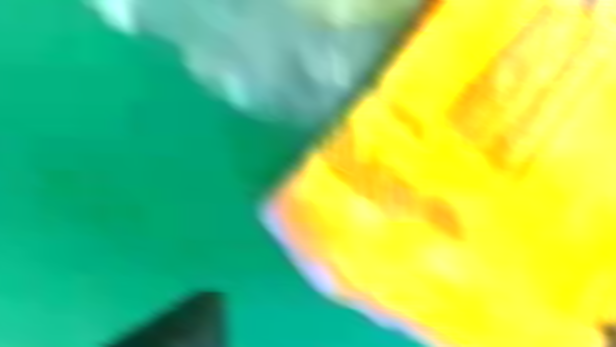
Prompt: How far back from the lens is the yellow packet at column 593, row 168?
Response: 3.8 inches

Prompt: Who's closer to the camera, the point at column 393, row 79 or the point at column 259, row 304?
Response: The point at column 393, row 79

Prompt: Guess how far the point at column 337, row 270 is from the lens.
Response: 4.4 inches

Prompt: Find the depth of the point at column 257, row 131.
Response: 4.3 inches

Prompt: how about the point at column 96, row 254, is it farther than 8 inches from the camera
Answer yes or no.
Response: No

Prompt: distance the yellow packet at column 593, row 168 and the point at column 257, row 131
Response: 2.0 inches

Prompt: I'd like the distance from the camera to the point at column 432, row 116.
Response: 3.9 inches

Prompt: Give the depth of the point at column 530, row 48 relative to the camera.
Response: 3.7 inches

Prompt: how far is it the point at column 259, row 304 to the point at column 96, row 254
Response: 1.1 inches

